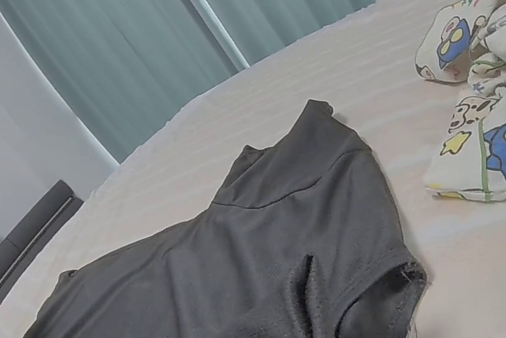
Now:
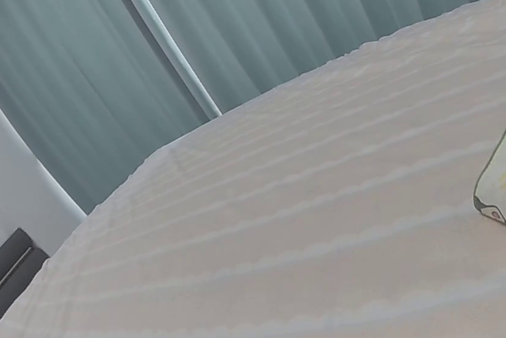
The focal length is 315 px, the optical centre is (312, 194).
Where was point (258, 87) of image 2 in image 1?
[283, 41]
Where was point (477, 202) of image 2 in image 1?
[417, 68]
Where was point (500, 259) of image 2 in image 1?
[428, 97]
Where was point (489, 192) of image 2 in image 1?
[422, 57]
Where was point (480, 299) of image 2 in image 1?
[410, 116]
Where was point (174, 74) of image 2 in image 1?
[207, 32]
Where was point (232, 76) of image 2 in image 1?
[260, 32]
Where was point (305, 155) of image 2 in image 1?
[317, 75]
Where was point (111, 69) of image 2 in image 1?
[148, 29]
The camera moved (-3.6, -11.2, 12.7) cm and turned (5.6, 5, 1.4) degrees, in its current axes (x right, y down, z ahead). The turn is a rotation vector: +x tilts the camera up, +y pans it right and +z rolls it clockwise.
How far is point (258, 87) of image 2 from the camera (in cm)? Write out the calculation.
Match in image 1: (283, 41)
Lens distortion: too large to triangulate
Estimated depth ~ 145.2 cm
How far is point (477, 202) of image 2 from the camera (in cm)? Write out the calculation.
Match in image 1: (417, 68)
Lens distortion: too large to triangulate
Estimated depth ~ 21.1 cm
